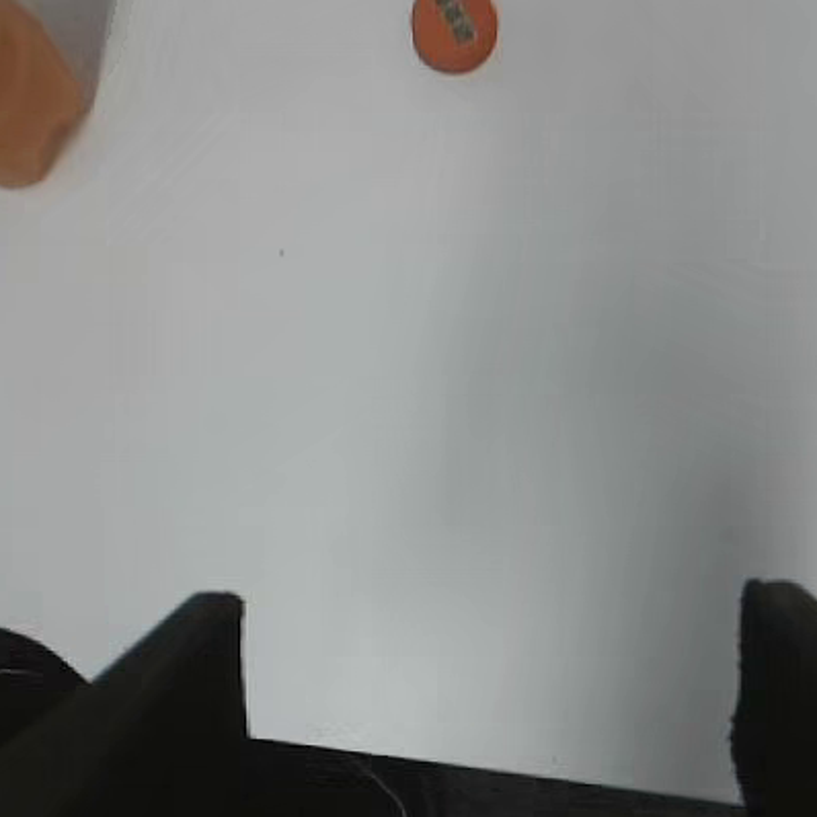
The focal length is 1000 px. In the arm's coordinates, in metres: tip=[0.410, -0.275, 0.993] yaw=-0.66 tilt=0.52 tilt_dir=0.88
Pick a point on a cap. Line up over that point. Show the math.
Cap: at (456, 31)
Going straight down, the gripper lands at: (476, 589)
Error right in the picture ≈ -0.006 m
Error up in the picture ≈ 0.192 m
Picture right, in the arm's axes = (cos(yaw), sin(yaw)) = (cos(-0.66), sin(-0.66)) = (0.790, -0.613)
Picture up, in the arm's axes = (-sin(yaw), cos(yaw)) = (0.613, 0.790)
Move = error right · picture right + error up · picture up = -0.006 · (0.790, -0.613) + 0.192 · (0.613, 0.790) = (0.113, 0.155) m
Goal = tip + move = (0.410, -0.275) + (0.113, 0.155) = (0.523, -0.120) m
Length of the move = √(0.113² + 0.155²) = 0.192 m
Lined up to begin with (within 0.02 m)? 0.192 ≥ 0.02, so no
